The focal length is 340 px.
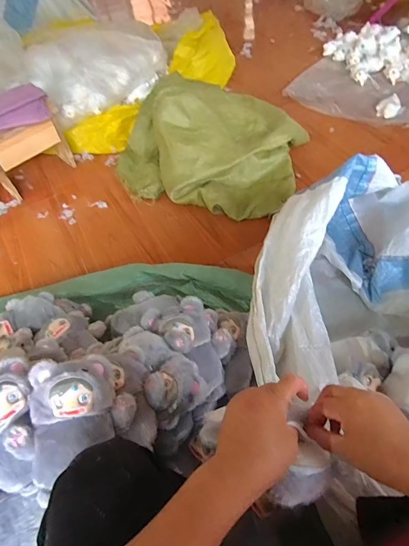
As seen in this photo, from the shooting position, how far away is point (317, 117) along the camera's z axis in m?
1.376

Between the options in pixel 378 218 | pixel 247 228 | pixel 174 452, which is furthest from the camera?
pixel 247 228

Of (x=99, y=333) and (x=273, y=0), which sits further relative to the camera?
(x=273, y=0)

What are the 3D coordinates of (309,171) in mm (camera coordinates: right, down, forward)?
(384, -372, 1244)

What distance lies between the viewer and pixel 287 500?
13.29 inches

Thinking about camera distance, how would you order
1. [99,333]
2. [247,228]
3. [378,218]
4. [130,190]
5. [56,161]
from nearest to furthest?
[99,333] → [378,218] → [247,228] → [130,190] → [56,161]

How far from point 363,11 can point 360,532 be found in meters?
2.480

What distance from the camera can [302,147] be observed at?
127.0 centimetres

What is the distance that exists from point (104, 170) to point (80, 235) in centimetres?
32.0

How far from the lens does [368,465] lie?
33.0 cm

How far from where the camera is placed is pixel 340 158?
124.8 cm

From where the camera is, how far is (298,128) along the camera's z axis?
4.095ft

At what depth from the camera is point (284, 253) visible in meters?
0.755

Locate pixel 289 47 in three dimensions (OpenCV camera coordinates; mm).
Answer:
(462, -1226, 1853)

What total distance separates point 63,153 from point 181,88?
51.0cm

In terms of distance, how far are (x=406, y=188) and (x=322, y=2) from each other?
165.5cm

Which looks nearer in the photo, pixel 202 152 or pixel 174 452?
pixel 174 452

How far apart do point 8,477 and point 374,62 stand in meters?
1.886

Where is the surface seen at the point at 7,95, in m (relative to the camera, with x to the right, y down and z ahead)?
(-0.607, -0.548, 1.051)

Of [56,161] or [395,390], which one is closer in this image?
[395,390]

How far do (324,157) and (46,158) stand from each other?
3.545 ft

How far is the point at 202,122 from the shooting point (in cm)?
109.8

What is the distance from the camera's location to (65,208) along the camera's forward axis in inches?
46.85
